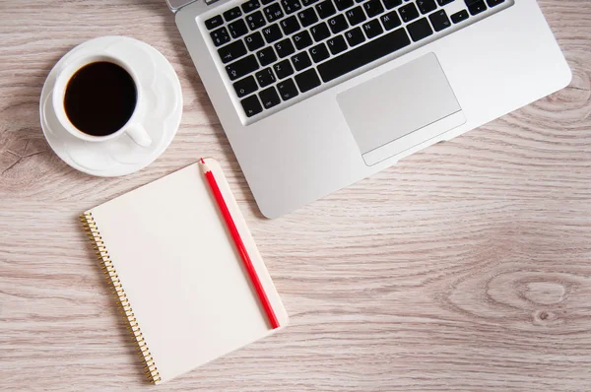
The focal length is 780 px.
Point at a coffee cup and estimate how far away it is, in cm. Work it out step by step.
Location: (99, 98)
Endpoints: (61, 67), (151, 141)
Apparent size = sqrt((151 - 61)**2 + (141 - 67)**2) = 117 px
True size ~ 10.9 cm
Depth = focal length * true size / apparent size = 780 * 10.9 / 117 = 72.7 cm
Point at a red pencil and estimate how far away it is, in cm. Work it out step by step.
Location: (238, 244)
Endpoints: (201, 160), (276, 327)
Apparent size = sqrt((276 - 201)**2 + (327 - 160)**2) = 183 px
True size ~ 17.9 cm
Depth = focal length * true size / apparent size = 780 * 17.9 / 183 = 76.3 cm
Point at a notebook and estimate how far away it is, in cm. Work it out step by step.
Location: (181, 271)
Endpoints: (142, 186), (219, 356)
Apparent size = sqrt((219 - 142)**2 + (356 - 186)**2) = 187 px
True size ~ 18.3 cm
Depth = focal length * true size / apparent size = 780 * 18.3 / 187 = 76.3 cm
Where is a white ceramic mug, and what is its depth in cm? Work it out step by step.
Location: (61, 93)
Endpoints: (59, 70), (151, 141)
Apparent size = sqrt((151 - 59)**2 + (141 - 70)**2) = 116 px
True size ~ 10.7 cm
Depth = focal length * true size / apparent size = 780 * 10.7 / 116 = 71.9 cm
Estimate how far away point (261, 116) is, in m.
0.760
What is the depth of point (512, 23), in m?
0.771
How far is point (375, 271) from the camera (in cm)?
78.6
